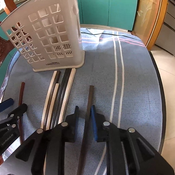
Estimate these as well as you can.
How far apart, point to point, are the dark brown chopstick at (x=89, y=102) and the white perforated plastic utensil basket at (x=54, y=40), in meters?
0.119 meters.
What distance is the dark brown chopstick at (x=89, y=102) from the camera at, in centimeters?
13.4 centimeters.
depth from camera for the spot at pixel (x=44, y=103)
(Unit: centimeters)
14.2 centimeters.
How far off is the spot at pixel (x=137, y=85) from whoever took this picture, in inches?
5.2 inches.
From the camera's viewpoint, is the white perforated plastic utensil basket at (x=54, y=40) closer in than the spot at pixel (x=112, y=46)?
Yes.
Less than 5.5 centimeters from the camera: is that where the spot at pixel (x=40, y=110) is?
No.
